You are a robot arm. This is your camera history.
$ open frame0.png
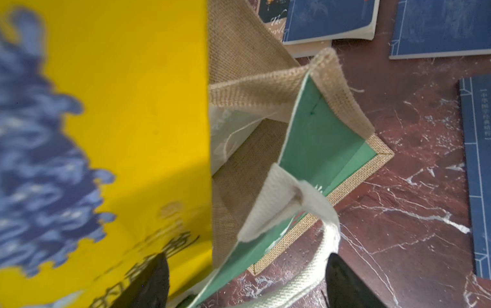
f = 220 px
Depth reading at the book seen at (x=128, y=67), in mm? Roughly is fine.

53

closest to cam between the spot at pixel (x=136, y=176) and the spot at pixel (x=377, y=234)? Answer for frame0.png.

spot at pixel (x=136, y=176)

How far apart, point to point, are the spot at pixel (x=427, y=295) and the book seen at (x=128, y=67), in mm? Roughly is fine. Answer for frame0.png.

324

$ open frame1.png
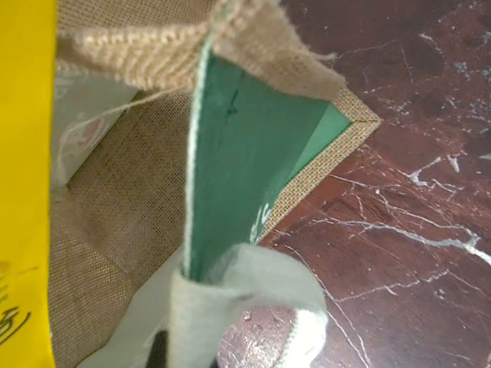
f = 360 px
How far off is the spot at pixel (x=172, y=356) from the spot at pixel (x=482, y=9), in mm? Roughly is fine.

273

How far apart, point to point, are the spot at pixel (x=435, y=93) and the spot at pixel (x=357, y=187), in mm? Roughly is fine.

75

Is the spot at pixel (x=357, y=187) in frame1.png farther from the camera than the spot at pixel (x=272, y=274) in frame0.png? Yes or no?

no

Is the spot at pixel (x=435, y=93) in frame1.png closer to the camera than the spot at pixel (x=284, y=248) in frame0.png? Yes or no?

yes

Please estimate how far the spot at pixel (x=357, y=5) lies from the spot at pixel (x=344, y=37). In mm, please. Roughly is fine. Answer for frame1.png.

23

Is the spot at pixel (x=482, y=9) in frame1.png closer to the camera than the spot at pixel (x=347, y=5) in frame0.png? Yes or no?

yes

